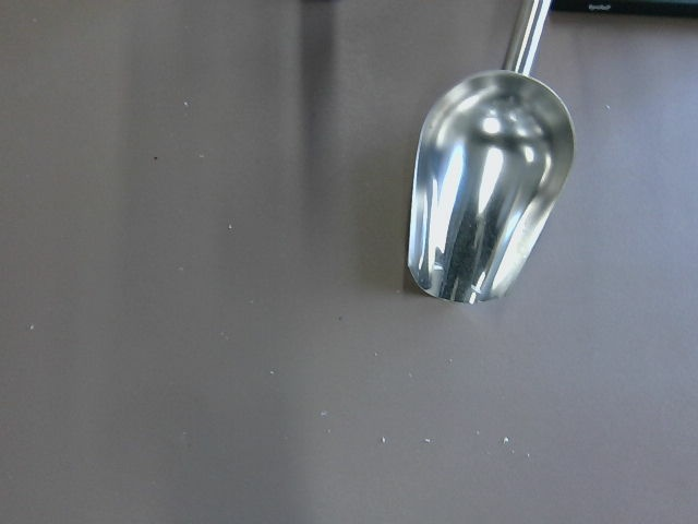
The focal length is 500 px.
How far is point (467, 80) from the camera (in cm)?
31.8
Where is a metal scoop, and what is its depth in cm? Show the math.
Pixel: (495, 152)
Opposite edges: (472, 302), (514, 26)
Size in the image = sqrt((514 - 472)^2 + (302 - 26)^2) = 279 px
Real size: about 18.2 cm
Distance from the camera = focal length * real size / size in the image = 500 * 18.2 / 279 = 32.6 cm
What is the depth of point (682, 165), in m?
0.35
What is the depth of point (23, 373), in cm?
32.5
